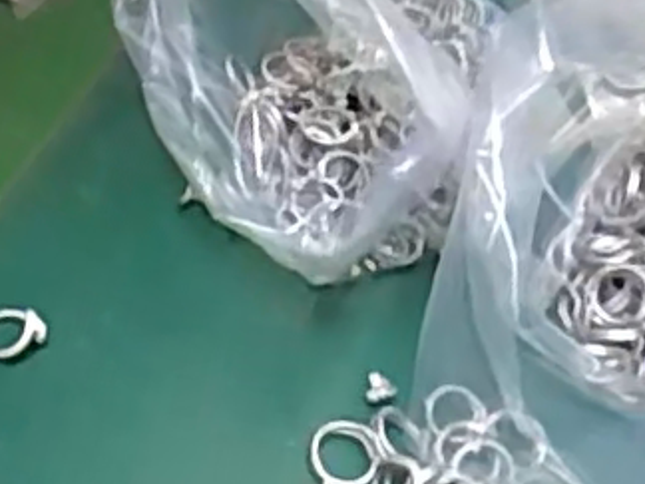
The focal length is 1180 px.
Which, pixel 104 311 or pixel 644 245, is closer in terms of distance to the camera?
pixel 104 311

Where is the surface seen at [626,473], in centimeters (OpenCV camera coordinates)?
(9.5, 7.3, 39.6)

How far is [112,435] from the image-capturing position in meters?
0.377

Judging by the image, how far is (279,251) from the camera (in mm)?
402

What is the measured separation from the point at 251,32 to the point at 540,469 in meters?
0.215

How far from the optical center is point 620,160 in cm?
46.8

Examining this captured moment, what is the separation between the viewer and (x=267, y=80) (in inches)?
18.76

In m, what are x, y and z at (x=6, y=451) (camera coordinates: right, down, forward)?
(-0.098, 0.066, 0.363)

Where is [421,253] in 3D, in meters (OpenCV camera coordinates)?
(0.036, 0.004, 0.453)

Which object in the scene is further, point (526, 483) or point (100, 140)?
point (100, 140)

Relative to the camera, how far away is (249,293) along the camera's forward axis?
16.92 inches

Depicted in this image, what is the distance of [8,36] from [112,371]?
1.155 meters

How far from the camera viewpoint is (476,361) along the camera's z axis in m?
0.410

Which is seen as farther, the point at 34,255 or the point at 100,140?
the point at 100,140

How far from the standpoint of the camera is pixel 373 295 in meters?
0.438

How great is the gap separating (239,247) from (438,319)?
0.269ft

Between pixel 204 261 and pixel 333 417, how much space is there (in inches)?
3.05

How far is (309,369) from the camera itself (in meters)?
0.412

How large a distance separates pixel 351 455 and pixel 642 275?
0.419 ft

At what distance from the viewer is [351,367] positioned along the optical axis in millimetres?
414

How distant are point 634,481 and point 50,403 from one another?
18.7cm
